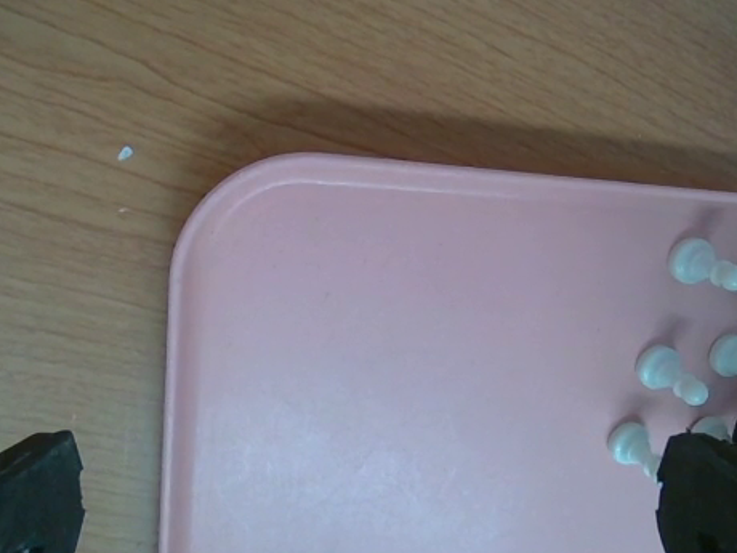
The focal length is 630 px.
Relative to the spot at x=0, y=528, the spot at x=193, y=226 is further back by 75 mm.
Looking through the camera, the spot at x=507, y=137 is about 183 mm away.
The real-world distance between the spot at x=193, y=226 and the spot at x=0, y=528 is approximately 87 mm.
